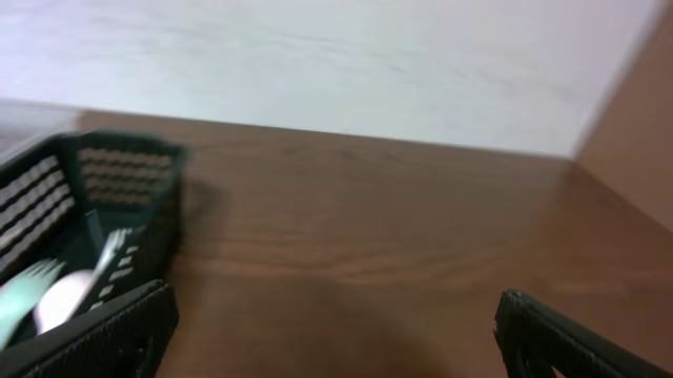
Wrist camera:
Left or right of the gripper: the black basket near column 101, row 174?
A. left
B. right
A

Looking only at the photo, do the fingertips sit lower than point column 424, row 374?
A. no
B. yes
A

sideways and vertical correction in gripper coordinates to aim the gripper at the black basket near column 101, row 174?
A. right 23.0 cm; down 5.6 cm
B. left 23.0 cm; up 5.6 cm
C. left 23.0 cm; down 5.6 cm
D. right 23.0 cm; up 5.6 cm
C

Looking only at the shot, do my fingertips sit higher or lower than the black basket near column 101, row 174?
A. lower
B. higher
A

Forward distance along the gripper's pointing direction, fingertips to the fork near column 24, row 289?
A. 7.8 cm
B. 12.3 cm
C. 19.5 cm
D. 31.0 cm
B

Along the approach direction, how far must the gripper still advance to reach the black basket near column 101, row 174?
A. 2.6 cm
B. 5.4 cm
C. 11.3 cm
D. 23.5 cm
D

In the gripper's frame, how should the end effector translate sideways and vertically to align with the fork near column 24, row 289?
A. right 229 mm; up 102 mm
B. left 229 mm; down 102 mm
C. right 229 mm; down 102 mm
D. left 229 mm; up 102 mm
B

